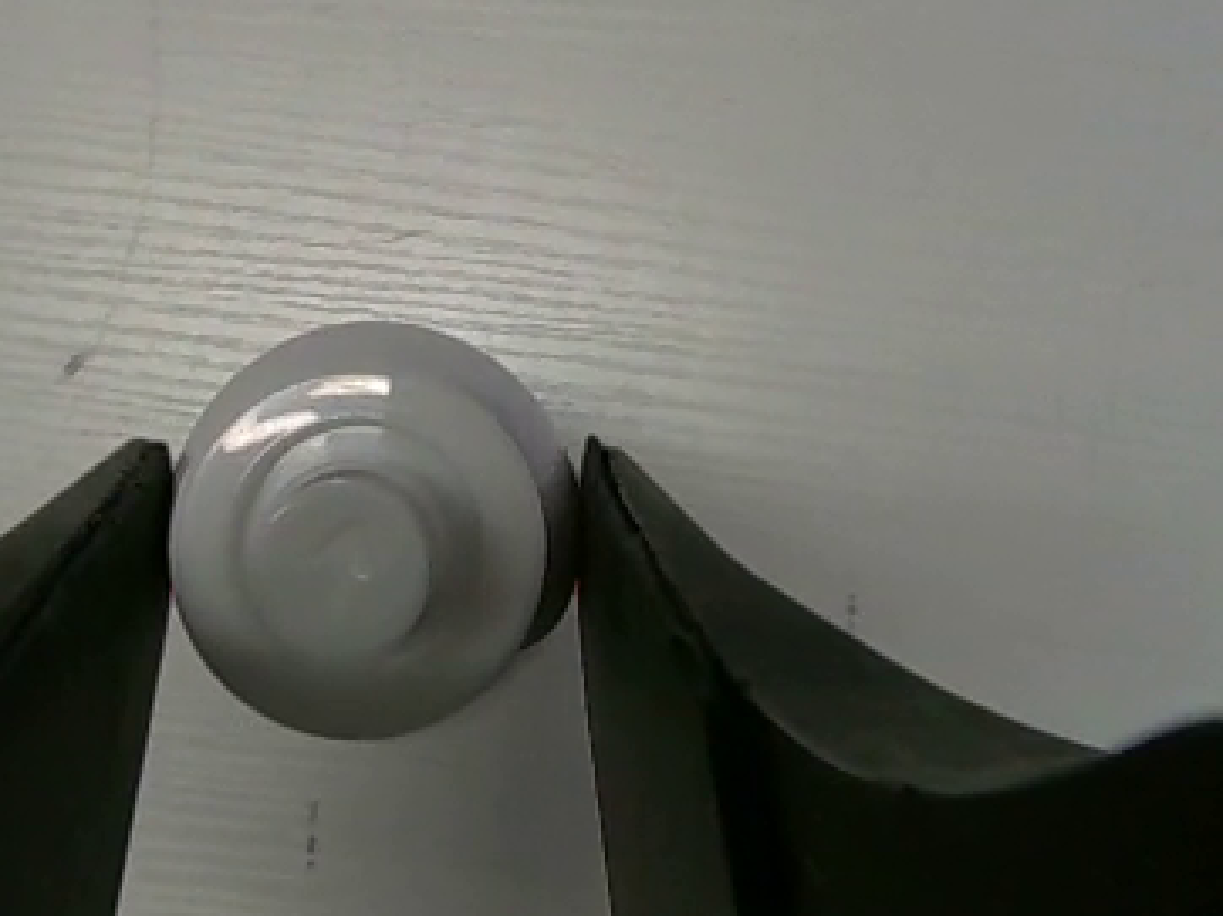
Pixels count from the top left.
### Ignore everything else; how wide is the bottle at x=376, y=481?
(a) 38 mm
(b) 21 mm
a

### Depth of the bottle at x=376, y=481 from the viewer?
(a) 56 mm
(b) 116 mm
b

